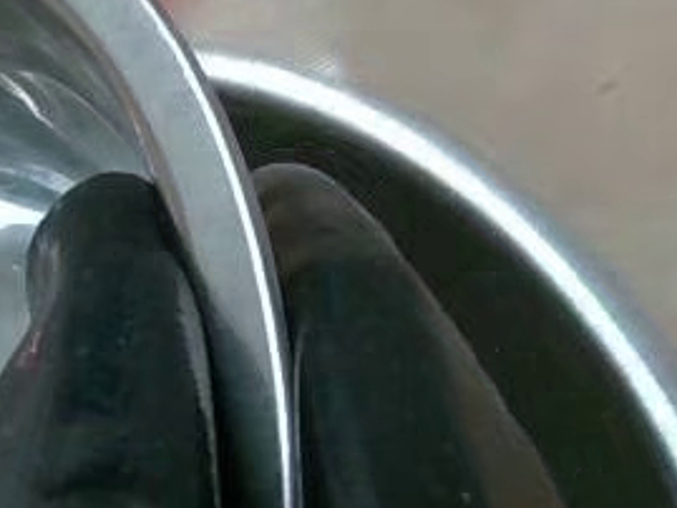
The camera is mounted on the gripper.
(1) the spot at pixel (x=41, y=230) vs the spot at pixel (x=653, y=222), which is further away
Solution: The spot at pixel (x=653, y=222).
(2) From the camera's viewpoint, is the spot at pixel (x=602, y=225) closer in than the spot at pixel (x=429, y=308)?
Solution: No.
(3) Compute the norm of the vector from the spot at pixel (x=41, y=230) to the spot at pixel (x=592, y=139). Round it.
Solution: 0.11m.
